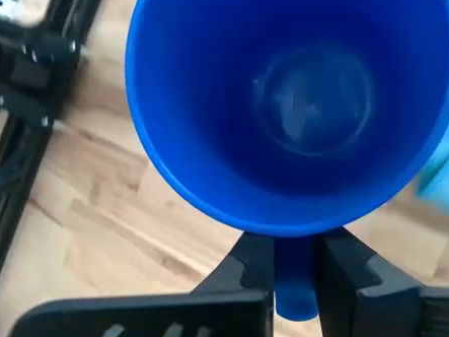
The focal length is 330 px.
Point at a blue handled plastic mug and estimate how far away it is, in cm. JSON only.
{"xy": [294, 81], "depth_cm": 14.9}
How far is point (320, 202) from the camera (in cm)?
9.8
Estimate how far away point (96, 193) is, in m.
0.418
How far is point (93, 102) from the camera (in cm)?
43.8
